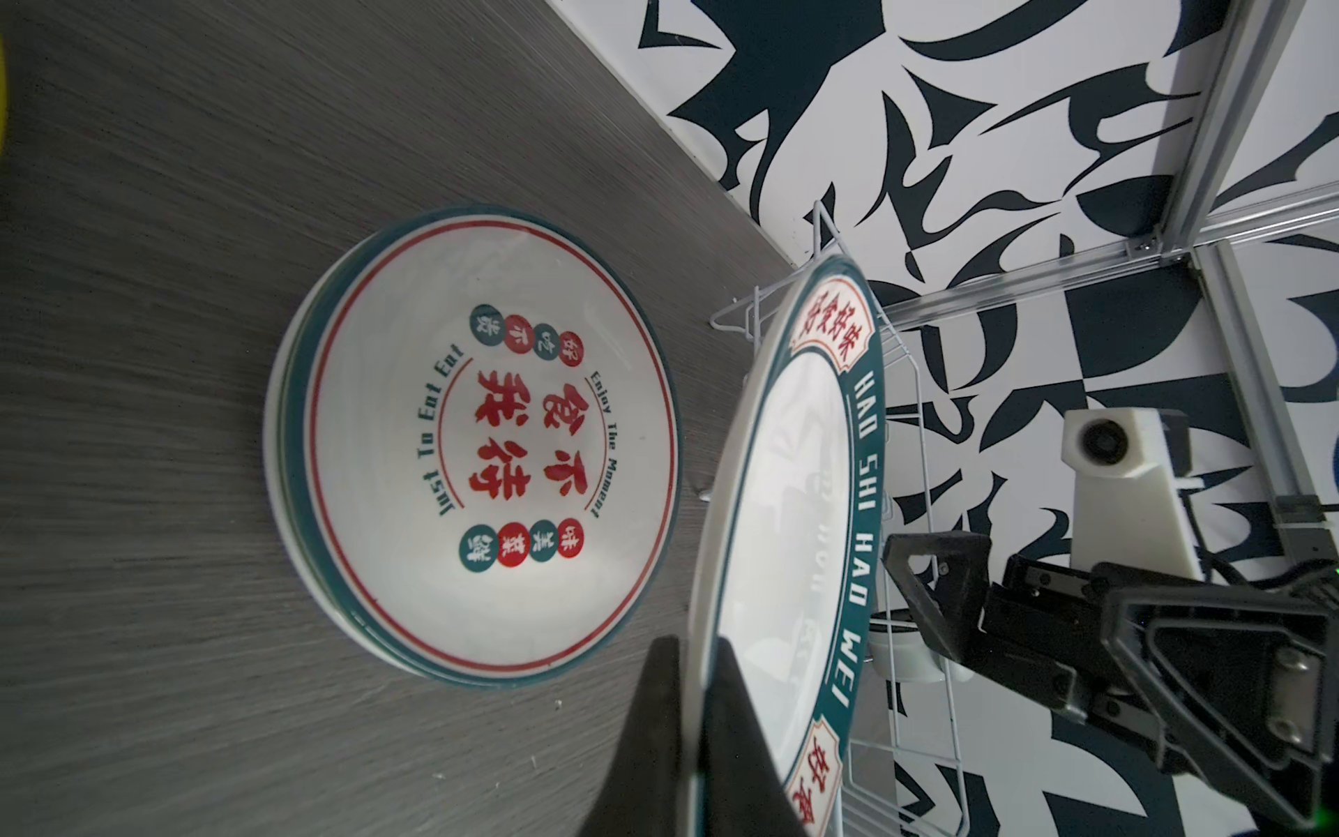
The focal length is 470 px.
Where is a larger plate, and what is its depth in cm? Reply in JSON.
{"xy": [471, 402], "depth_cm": 22.0}
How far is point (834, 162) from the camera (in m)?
0.517
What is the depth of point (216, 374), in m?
0.159
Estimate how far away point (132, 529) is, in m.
0.138
